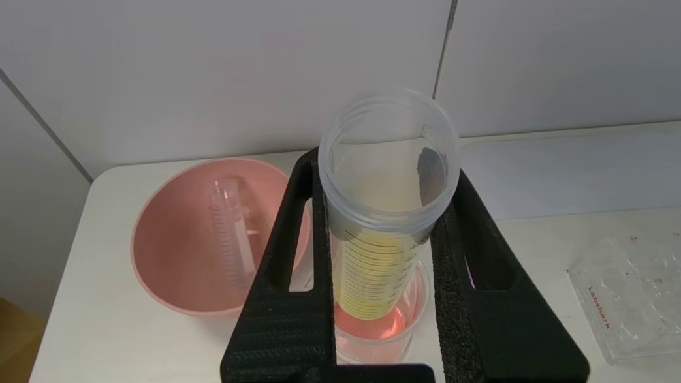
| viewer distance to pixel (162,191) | 37.9 cm |
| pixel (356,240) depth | 11.1 cm |
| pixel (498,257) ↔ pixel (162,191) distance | 35.1 cm |
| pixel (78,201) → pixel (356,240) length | 55.4 cm |
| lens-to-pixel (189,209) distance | 40.5 cm |
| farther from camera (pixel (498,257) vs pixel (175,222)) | pixel (175,222) |
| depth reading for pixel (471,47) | 39.7 cm |
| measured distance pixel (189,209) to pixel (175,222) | 1.7 cm |
